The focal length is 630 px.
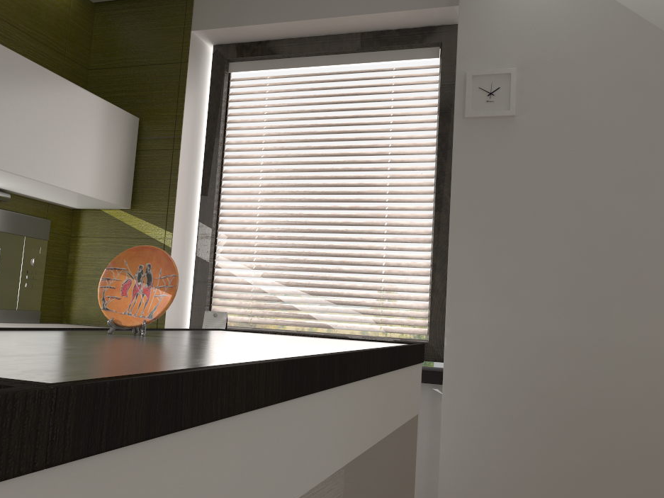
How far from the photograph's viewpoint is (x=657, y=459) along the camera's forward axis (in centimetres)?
204

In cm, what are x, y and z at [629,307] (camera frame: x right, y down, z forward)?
(100, 20, 212)

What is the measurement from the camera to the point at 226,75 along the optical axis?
3.04 metres

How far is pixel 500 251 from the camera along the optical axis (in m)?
2.27

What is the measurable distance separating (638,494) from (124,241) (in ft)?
7.53

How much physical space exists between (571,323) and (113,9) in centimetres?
255

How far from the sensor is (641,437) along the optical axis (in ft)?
6.76

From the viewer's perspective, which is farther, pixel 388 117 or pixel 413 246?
pixel 388 117

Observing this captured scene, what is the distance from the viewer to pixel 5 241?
262cm

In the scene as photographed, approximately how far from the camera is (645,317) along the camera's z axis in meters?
2.10

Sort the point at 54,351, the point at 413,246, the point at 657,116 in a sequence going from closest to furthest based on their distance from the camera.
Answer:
1. the point at 54,351
2. the point at 657,116
3. the point at 413,246

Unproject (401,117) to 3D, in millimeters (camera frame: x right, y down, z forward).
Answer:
(1582, -3002, 14323)

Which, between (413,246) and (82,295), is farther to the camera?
(82,295)

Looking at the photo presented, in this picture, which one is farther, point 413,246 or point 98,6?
point 98,6

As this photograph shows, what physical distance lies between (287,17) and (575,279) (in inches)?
65.1

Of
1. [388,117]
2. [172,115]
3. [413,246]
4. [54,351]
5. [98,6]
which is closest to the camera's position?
[54,351]

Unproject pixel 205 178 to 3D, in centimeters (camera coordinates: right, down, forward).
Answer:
(-60, -34, 300)

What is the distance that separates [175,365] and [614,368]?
6.04 feet

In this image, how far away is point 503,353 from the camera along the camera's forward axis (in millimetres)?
2225

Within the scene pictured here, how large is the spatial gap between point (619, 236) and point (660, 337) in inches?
14.2

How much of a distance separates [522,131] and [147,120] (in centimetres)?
170

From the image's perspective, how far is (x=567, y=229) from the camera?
221 centimetres

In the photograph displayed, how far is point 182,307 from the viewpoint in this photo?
2924 millimetres
